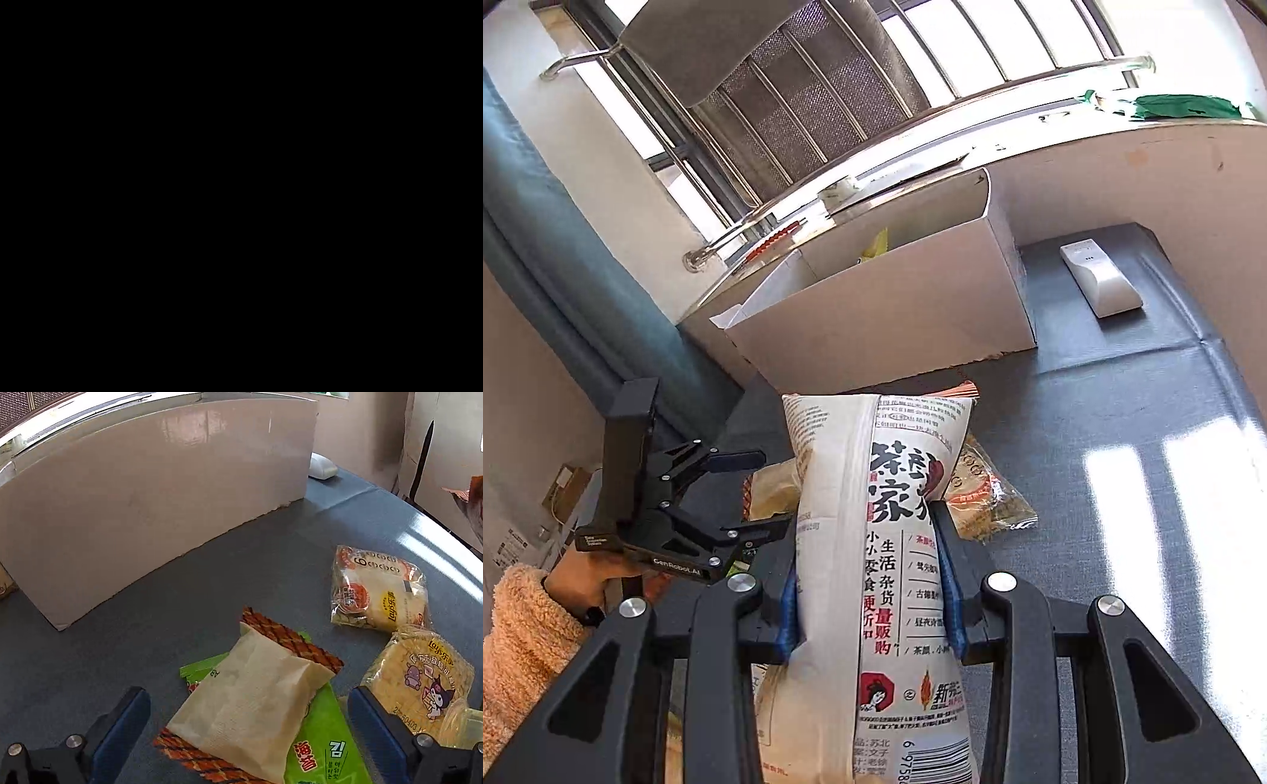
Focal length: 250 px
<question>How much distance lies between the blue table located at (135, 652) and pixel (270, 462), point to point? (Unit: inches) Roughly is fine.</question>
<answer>Approximately 7 inches.</answer>
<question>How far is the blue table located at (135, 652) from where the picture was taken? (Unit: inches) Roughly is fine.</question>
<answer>Maybe 6 inches.</answer>
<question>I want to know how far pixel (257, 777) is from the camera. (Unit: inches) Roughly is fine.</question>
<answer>Roughly 3 inches.</answer>
